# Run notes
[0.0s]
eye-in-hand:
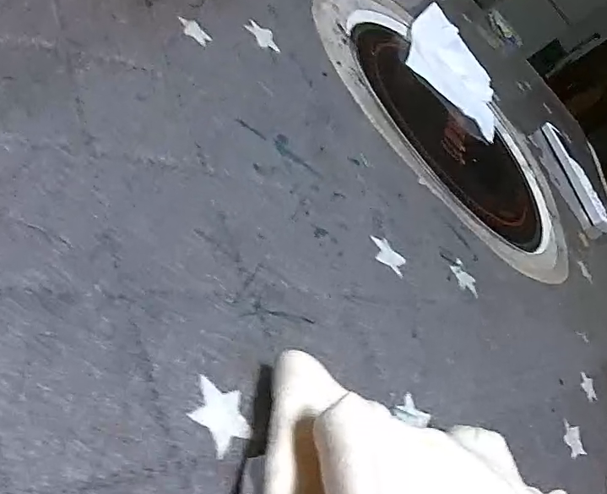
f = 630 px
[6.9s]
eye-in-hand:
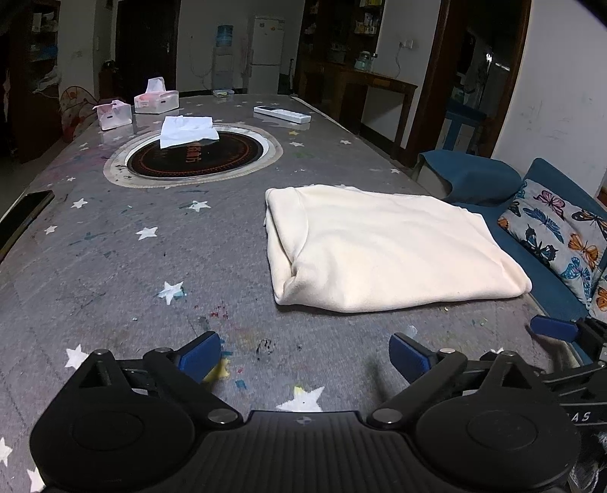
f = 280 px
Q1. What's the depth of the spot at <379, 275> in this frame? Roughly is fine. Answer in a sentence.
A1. The distance between the lens and the spot at <379, 275> is 220 mm.

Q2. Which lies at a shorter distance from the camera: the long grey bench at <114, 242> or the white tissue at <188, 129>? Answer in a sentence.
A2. From the camera's viewpoint, the closer of the long grey bench at <114, 242> and the white tissue at <188, 129> is the long grey bench.

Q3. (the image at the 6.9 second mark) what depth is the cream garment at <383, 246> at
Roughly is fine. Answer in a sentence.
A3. The distance between the lens and the cream garment at <383, 246> is 240 mm.

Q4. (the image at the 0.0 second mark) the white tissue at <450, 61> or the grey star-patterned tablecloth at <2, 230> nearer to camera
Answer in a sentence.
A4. Comparing the white tissue at <450, 61> with the grey star-patterned tablecloth at <2, 230>, the nearer to the camera is the grey star-patterned tablecloth.

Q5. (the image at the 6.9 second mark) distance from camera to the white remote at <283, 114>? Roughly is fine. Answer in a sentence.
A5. Looking through the camera, the white remote at <283, 114> is about 606 mm away.

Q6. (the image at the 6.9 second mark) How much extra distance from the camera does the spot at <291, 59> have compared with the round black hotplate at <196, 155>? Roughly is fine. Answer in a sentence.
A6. The additional distance from the camera to the spot at <291, 59>, beyond the round black hotplate at <196, 155>, is 3311 mm.

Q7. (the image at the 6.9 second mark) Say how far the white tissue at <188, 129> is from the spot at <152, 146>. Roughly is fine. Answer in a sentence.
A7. From the white tissue at <188, 129> to the spot at <152, 146> it is 89 mm.

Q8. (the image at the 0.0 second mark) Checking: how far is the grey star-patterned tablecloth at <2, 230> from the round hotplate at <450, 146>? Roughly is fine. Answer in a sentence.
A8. The estimated distance from the round hotplate at <450, 146> to the grey star-patterned tablecloth at <2, 230> is 381 mm.

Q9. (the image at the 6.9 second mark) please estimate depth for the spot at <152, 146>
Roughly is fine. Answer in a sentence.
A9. The spot at <152, 146> lies at roughly 437 mm from the camera.

